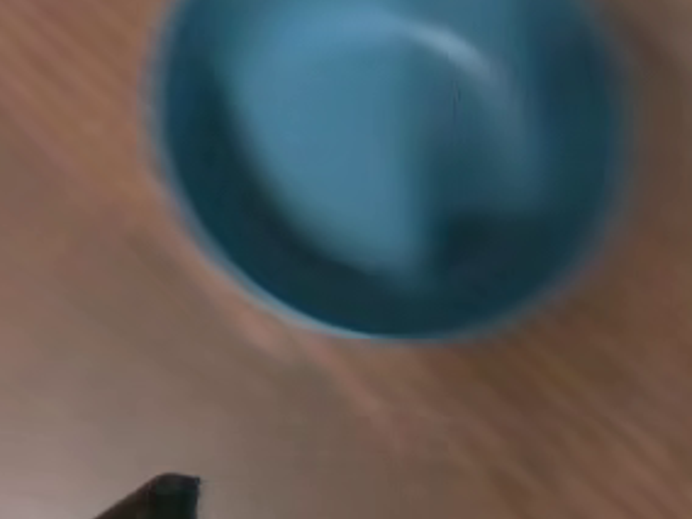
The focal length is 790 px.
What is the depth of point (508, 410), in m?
0.326
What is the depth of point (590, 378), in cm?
33.6
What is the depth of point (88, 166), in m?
0.311
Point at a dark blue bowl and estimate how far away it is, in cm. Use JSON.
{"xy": [386, 101], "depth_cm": 34.3}
